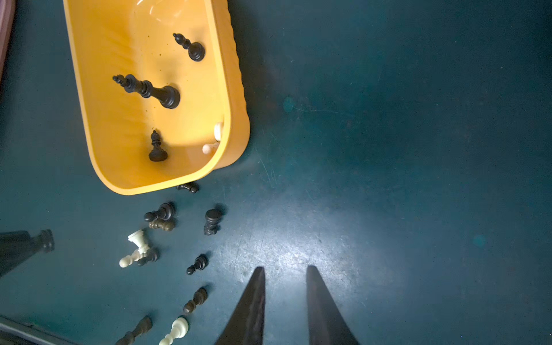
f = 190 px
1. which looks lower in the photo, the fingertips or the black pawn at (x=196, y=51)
the fingertips
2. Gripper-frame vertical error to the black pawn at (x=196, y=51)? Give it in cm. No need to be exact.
up: 10
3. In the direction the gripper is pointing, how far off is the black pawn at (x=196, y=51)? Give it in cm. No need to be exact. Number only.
20
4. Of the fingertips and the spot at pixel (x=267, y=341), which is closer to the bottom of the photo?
the spot at pixel (x=267, y=341)
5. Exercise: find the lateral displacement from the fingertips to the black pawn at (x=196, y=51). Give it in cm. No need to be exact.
left: 10
